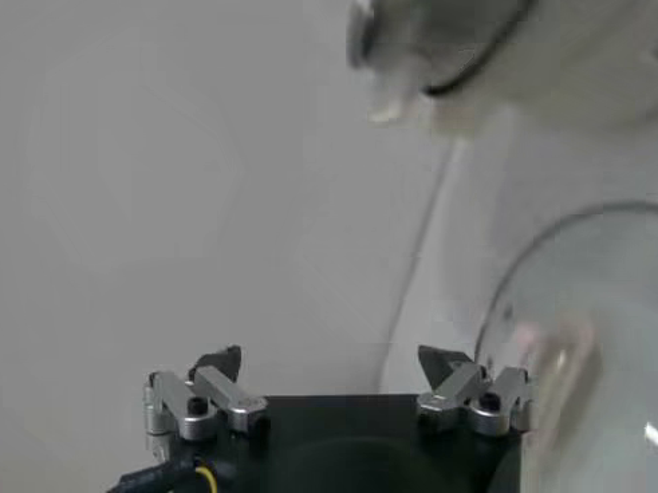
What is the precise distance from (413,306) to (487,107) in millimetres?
387

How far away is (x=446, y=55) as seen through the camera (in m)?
0.299

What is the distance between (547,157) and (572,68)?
0.507 feet

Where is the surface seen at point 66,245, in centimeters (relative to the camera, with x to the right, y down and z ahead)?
(-37.3, -0.1, 60.4)

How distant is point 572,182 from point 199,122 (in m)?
0.463

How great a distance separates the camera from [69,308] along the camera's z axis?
2.035ft

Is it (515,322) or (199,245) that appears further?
(199,245)

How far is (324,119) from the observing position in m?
0.639

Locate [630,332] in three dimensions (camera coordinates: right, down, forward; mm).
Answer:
(210, 60, 315)

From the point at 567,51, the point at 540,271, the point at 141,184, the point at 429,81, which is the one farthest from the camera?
the point at 141,184

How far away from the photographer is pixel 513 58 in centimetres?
29.1

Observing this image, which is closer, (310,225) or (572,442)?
(572,442)

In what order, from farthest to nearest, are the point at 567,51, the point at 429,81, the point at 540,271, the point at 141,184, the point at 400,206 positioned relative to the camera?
the point at 400,206 > the point at 141,184 > the point at 540,271 > the point at 429,81 > the point at 567,51

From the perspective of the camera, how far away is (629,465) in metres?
0.293

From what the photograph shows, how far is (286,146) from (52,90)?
12.62 inches

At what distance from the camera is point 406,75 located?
1.027 ft

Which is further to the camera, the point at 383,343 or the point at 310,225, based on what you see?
the point at 383,343

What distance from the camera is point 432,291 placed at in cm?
61.8

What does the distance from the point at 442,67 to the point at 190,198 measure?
422 mm

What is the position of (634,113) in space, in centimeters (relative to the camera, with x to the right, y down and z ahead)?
(21.9, -9.6, 32.5)

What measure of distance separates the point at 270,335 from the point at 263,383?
0.083 meters

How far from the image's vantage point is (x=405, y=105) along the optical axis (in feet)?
1.042

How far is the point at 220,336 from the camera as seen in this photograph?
0.672 metres
